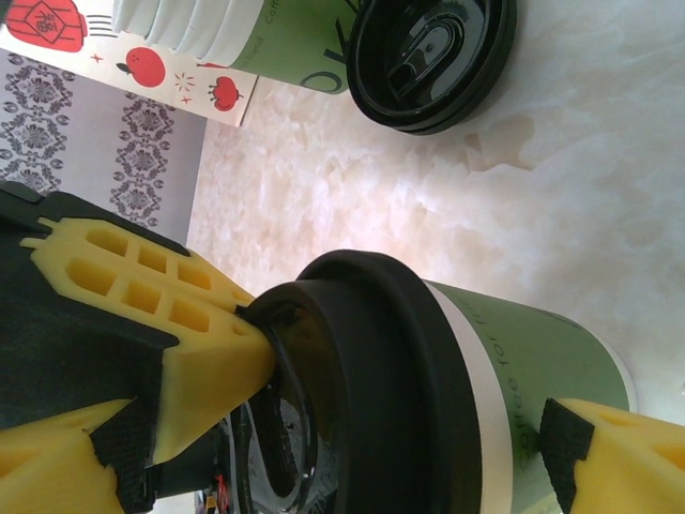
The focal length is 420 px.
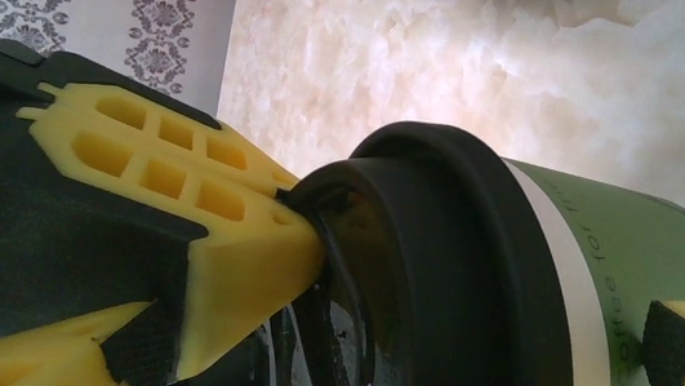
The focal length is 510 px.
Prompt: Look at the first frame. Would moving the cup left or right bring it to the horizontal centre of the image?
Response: left

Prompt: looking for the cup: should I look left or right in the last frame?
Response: right

